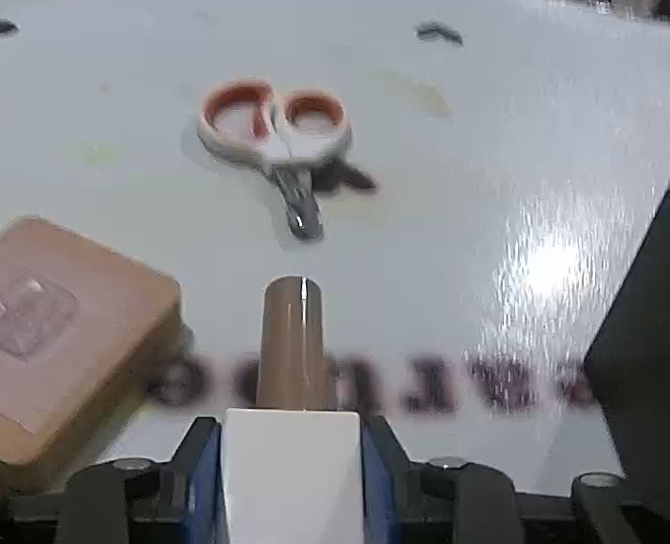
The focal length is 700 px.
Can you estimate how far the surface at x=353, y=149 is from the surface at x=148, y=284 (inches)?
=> 4.9 inches.
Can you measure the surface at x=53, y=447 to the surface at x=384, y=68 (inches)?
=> 10.3 inches.
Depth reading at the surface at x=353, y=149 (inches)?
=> 11.4 inches.
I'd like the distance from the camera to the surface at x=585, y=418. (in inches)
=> 7.8 inches.
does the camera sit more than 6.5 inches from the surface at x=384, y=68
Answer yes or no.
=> Yes.
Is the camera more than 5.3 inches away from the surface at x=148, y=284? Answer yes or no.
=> Yes.
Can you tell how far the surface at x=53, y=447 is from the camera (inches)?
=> 6.1 inches.
